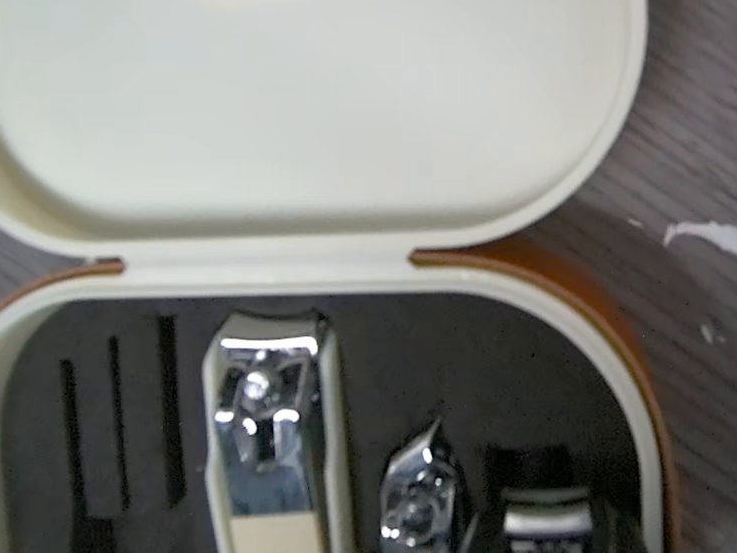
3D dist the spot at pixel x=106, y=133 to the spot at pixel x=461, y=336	6.5 cm
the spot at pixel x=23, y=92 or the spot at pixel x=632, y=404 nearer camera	The spot at pixel x=632, y=404
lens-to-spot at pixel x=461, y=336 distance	10.4 cm
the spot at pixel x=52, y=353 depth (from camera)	12.7 cm
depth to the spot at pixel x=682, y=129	9.1 cm
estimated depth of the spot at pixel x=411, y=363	10.8 cm
